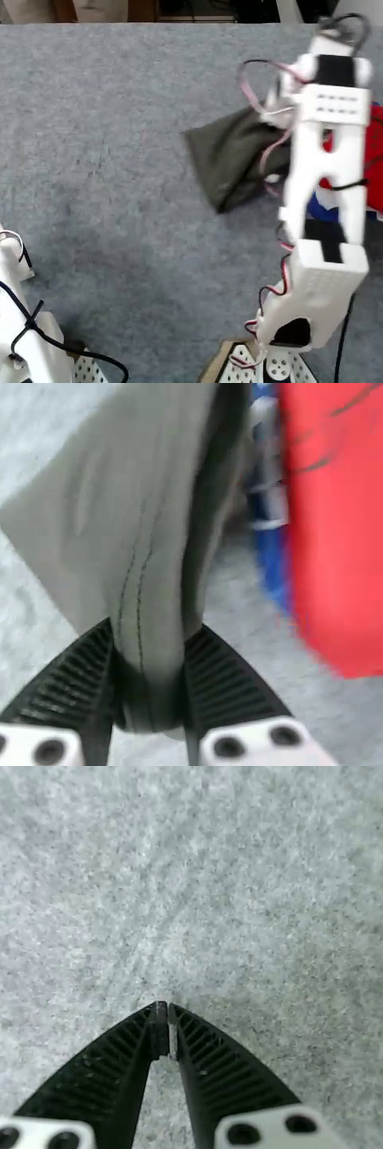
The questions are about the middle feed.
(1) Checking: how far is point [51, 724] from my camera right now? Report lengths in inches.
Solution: Depth: 3.2in.
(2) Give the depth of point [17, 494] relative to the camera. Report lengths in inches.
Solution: 8.7in, roughly.
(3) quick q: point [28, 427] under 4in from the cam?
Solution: no
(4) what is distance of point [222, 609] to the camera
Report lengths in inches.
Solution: About 9.6in from the camera.
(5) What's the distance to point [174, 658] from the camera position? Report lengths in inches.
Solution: 4.3in from the camera.
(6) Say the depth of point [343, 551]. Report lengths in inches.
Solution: Estimated at 6.3in.
